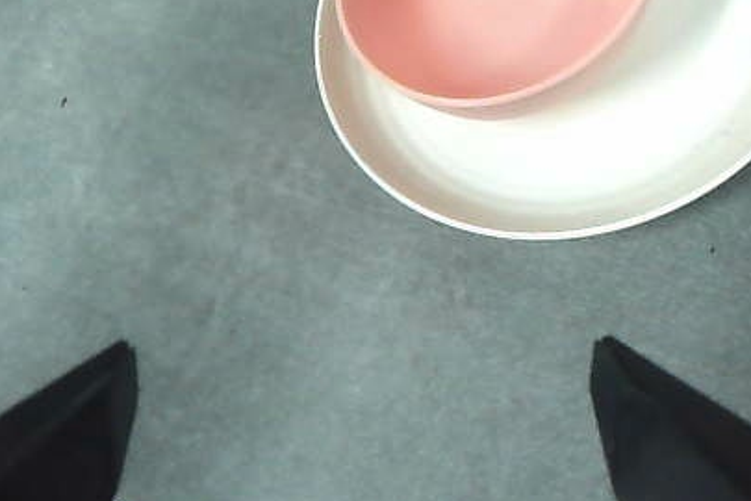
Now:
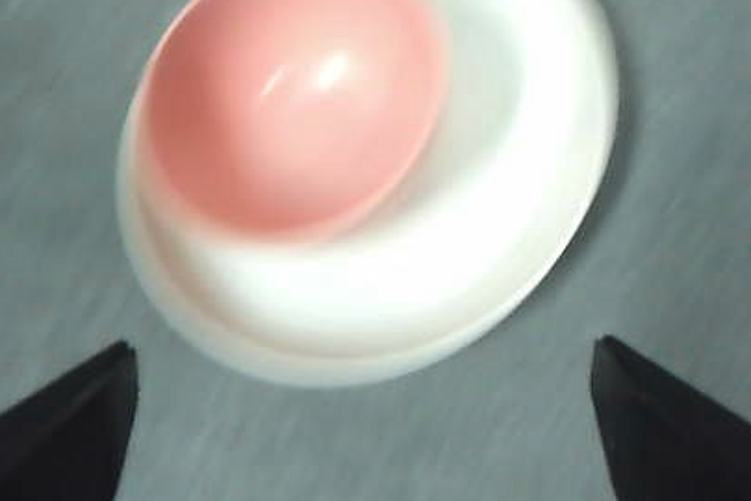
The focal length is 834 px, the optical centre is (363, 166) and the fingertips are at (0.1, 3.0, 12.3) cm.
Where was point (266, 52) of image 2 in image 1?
out of view
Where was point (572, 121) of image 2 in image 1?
out of view
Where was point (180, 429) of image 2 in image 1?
[359, 278]
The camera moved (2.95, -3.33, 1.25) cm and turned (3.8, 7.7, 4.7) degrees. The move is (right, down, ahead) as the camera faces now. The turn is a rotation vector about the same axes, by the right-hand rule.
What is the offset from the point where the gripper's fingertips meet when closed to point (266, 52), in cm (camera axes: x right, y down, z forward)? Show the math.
Match in image 1: out of view, so can't triangulate
Depth by eye ≈ 37.4 cm
Right of the camera = (x - centre x) × depth / focal length = (266 - 363) × 37.4 / 834 = -4.3 cm
Down from the camera = (y - centre y) × depth / focal length = (52 - 166) × 37.4 / 834 = -5.1 cm
Offset = (right, down, depth) - fingertips = (-4.3, -5.1, 37.4) - (0.1, 3.0, 12.3) = (-4.4, -8.1, 25.1) cm
Would closing now pinch that exact spot? no
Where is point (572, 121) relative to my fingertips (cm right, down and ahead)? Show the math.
Match in image 1: out of view, so can't triangulate
Depth by eye ≈ 33.0 cm
Right of the camera = (x - centre x) × depth / focal length = (572 - 363) × 33.0 / 834 = 8.3 cm
Down from the camera = (y - centre y) × depth / focal length = (121 - 166) × 33.0 / 834 = -1.8 cm
Offset = (right, down, depth) - fingertips = (8.3, -1.8, 33.0) - (0.1, 3.0, 12.3) = (8.2, -4.8, 20.7) cm
Would closing now pinch that exact spot? no
